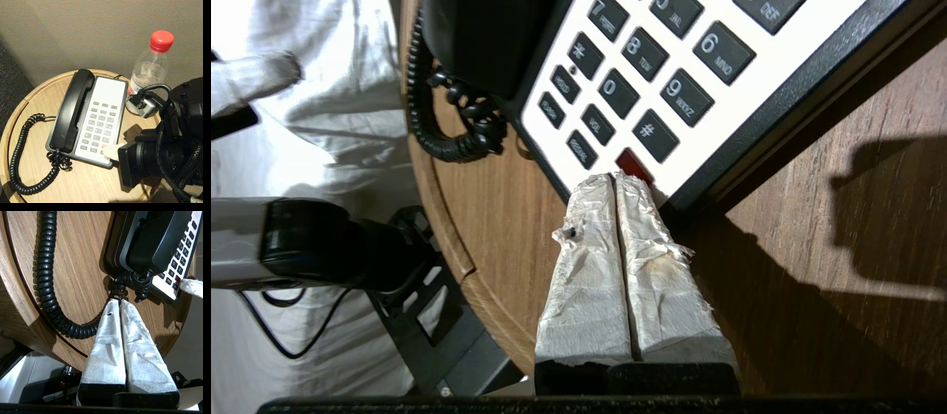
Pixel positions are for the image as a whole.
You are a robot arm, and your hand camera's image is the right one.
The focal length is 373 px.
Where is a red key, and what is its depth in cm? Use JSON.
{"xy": [633, 164], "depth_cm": 12.2}
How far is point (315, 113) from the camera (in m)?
0.412
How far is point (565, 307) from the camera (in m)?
0.077
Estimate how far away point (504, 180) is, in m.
0.217
